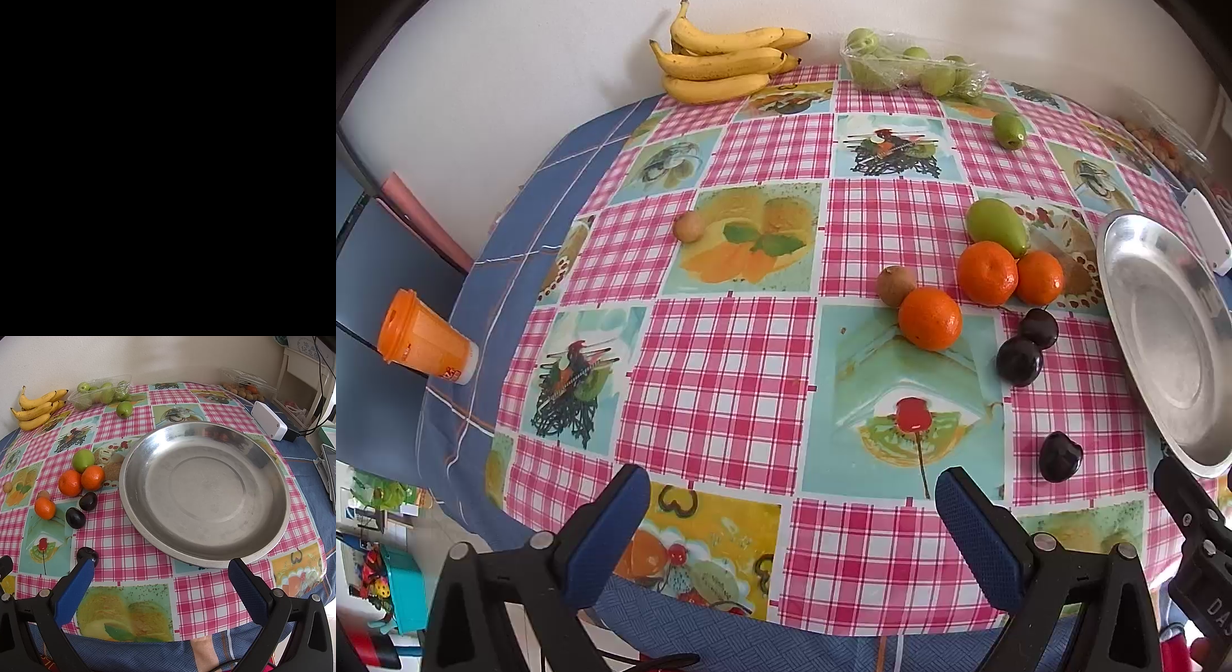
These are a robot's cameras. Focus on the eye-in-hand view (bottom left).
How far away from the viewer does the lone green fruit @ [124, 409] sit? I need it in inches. About 11.5 in
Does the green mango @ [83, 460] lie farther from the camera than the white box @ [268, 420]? Nope
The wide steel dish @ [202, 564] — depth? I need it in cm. About 13.7 cm
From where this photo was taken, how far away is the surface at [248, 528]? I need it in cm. About 18.7 cm
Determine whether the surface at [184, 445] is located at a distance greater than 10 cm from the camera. Yep
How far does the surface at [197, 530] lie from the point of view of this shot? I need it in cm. About 18.7 cm
